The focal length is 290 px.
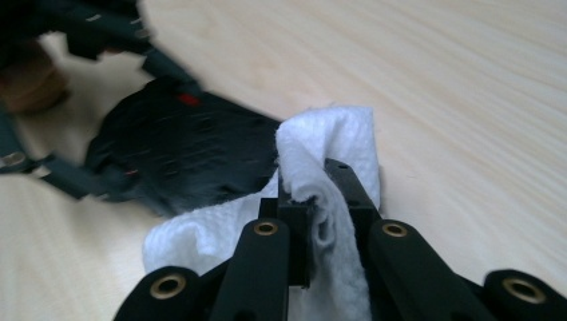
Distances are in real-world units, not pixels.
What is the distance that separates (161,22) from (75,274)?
213 mm

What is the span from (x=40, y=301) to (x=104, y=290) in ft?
0.101

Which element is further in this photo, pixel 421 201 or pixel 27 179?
pixel 27 179

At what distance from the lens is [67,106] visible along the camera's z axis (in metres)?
0.209

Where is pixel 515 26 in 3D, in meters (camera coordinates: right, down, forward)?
(0.174, -0.100, 0.216)

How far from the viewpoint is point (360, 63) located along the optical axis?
0.680 ft

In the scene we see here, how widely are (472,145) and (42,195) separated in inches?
9.92

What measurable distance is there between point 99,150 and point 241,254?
0.389 ft

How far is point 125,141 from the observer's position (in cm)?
14.5

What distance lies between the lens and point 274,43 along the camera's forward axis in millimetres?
228

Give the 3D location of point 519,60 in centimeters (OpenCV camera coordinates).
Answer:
(16.1, -6.8, 19.6)

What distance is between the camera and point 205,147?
138 millimetres

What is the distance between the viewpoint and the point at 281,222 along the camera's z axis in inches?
2.83

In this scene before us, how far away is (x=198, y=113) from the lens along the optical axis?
15.0cm

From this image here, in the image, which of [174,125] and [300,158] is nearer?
[300,158]

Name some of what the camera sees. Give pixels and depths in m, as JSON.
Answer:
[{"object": "white tissue", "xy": [334, 142], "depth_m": 0.094}]

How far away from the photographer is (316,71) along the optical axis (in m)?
0.207
